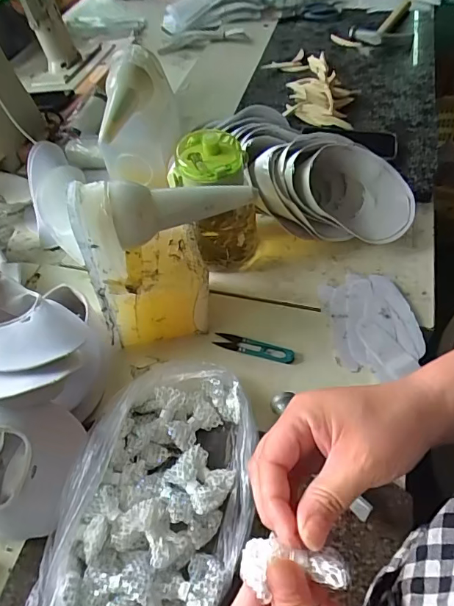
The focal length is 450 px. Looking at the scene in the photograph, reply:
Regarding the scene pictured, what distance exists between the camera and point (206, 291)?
513mm

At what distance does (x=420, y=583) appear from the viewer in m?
0.230

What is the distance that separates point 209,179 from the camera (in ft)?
1.775

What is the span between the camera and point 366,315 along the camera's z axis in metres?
0.577

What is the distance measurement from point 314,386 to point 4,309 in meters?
0.363

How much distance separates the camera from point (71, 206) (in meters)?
0.438

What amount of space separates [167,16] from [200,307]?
0.969 metres

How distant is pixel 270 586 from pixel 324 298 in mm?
416

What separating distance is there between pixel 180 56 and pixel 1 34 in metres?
0.525

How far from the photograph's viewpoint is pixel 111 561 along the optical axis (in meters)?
0.392

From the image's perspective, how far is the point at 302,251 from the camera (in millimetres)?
661

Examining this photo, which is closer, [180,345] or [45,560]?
[45,560]

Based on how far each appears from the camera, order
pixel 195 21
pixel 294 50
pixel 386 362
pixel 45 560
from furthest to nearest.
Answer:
pixel 195 21
pixel 294 50
pixel 386 362
pixel 45 560

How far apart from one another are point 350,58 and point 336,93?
189 millimetres

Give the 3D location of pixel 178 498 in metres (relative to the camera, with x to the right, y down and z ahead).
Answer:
(-0.044, 0.180, 0.415)

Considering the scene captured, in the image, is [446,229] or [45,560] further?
[446,229]

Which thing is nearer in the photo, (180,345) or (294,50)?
(180,345)

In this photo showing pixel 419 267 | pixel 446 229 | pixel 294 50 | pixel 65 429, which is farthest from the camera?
pixel 446 229

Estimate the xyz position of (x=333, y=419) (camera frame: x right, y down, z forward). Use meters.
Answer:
(0.062, 0.068, 0.263)

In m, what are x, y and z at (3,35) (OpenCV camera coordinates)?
(-0.592, -0.707, 1.195)

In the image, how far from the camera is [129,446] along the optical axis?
17.98 inches

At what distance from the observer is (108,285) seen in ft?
1.550

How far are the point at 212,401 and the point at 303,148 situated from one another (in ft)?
1.196
